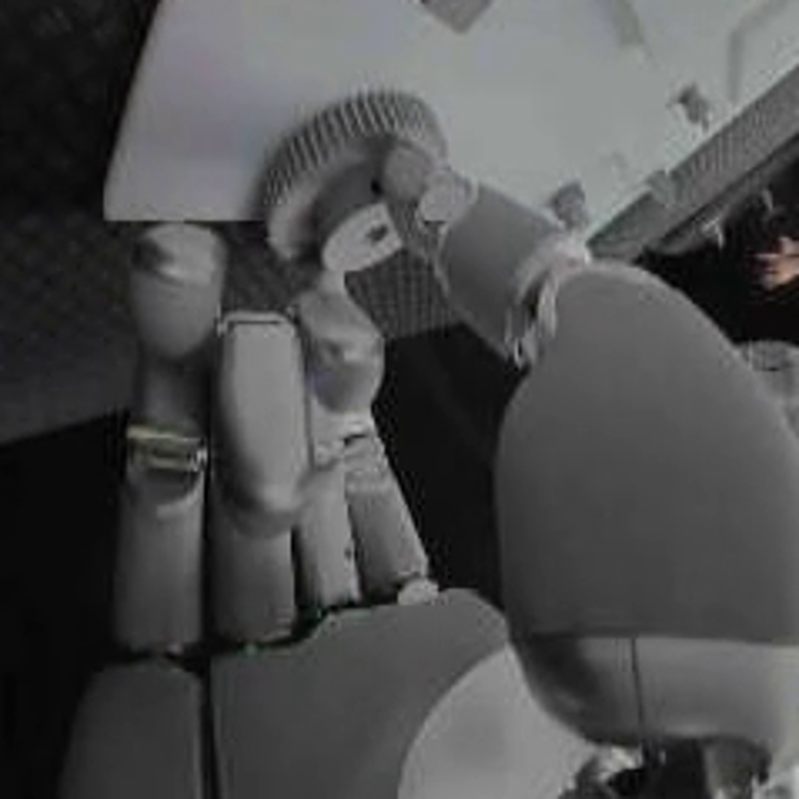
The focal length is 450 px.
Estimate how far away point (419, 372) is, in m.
0.41
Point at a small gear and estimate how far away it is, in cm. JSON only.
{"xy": [319, 172], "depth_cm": 11.6}
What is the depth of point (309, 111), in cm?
10.9
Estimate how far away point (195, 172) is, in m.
0.10
